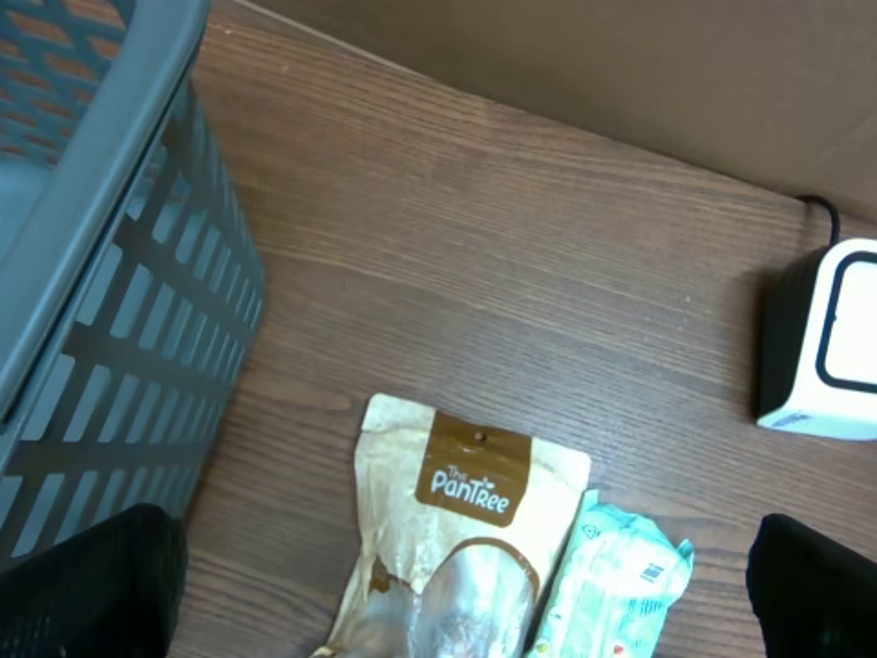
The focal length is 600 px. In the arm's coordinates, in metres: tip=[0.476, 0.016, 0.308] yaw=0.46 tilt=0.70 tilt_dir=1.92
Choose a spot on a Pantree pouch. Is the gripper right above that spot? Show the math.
Pantree pouch: at (461, 512)
Where the gripper would land: (420, 494)
Offset right in the picture ≈ 0.025 m
Offset up in the picture ≈ -0.011 m
Picture right, in the arm's axes = (cos(yaw), sin(yaw)) = (cos(0.46), sin(0.46)) = (0.896, 0.444)
Picture up, in the arm's axes = (-sin(yaw), cos(yaw)) = (-0.444, 0.896)
Move = offset right · picture right + offset up · picture up = 0.025 · (0.896, 0.444) + (-0.011) · (-0.444, 0.896) = (0.027, 0.001) m
Target = tip + move = (0.476, 0.016) + (0.027, 0.001) = (0.503, 0.017) m
Length of the move = √(0.027² + 0.001²) = 0.027 m
Lined up (within 0.02 m)? 0.027 ≥ 0.02, so no
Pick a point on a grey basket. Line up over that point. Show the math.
Grey basket: at (24, 238)
Where the gripper would land: (420, 494)
Offset right in the picture ≈ -0.107 m
Offset up in the picture ≈ 0.068 m
Picture right, in the arm's axes = (cos(yaw), sin(yaw)) = (cos(0.46), sin(0.46)) = (0.896, 0.444)
Picture up, in the arm's axes = (-sin(yaw), cos(yaw)) = (-0.444, 0.896)
Move = offset right · picture right + offset up · picture up = -0.107 · (0.896, 0.444) + 0.068 · (-0.444, 0.896) = (-0.126, 0.013) m
Target = tip + move = (0.476, 0.016) + (-0.126, 0.013) = (0.350, 0.029) m
Length of the move = √((-0.126)² + 0.013²) = 0.127 m
Lined up to begin with (within 0.02 m)? 0.127 ≥ 0.02, so no
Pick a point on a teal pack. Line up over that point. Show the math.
Teal pack: at (618, 576)
Where the gripper would land: (420, 494)
Offset right in the picture ≈ 0.125 m
Offset up in the picture ≈ -0.051 m
Picture right, in the arm's axes = (cos(yaw), sin(yaw)) = (cos(0.46), sin(0.46)) = (0.896, 0.444)
Picture up, in the arm's axes = (-sin(yaw), cos(yaw)) = (-0.444, 0.896)
Move = offset right · picture right + offset up · picture up = 0.125 · (0.896, 0.444) + (-0.051) · (-0.444, 0.896) = (0.135, 0.010) m
Target = tip + move = (0.476, 0.016) + (0.135, 0.010) = (0.611, 0.026) m
Length of the move = √(0.135² + 0.010²) = 0.135 m
Lined up to begin with (within 0.02 m)? 0.135 ≥ 0.02, so no
